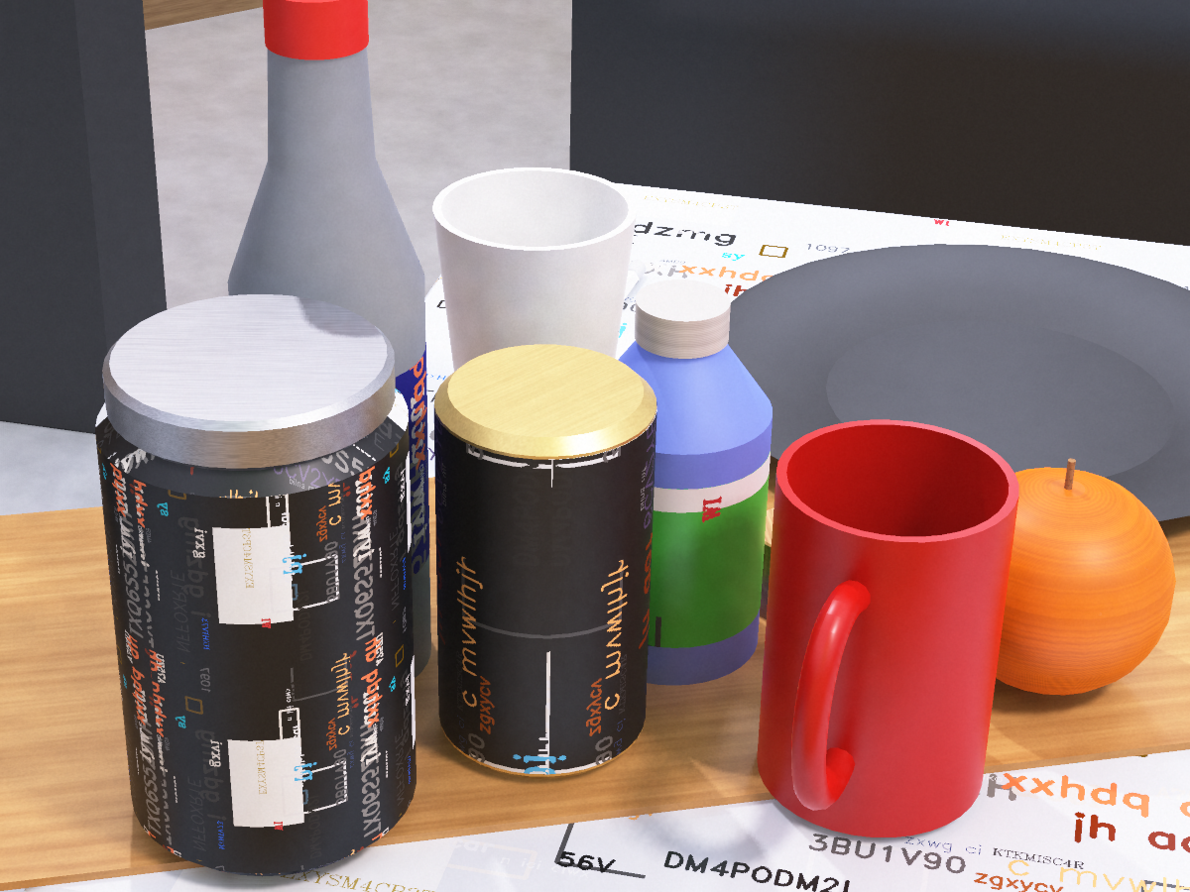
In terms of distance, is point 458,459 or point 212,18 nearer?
point 458,459

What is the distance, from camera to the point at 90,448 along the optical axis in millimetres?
2322

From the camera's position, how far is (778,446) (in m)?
0.878

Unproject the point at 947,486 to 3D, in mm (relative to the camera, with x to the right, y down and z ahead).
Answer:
(108, 12, 712)

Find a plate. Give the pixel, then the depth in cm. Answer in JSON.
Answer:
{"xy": [984, 357], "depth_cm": 97.0}

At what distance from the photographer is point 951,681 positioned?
0.679 meters

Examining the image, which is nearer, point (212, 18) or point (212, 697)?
point (212, 697)

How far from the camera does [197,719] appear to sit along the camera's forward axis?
649mm

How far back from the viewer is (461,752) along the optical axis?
728mm

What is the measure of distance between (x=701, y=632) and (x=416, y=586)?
0.308ft

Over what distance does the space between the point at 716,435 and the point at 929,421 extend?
21.4 centimetres

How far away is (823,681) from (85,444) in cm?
178.3

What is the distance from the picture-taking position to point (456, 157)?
2.989 meters

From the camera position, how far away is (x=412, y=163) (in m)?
2.970

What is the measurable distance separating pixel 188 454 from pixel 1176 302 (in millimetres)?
526

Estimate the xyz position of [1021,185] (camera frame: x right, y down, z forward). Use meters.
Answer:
(0.234, -0.143, 1.278)

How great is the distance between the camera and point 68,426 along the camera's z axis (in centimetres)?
234.5

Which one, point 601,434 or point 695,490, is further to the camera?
point 695,490

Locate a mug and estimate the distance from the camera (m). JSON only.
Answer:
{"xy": [884, 624], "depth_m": 0.665}
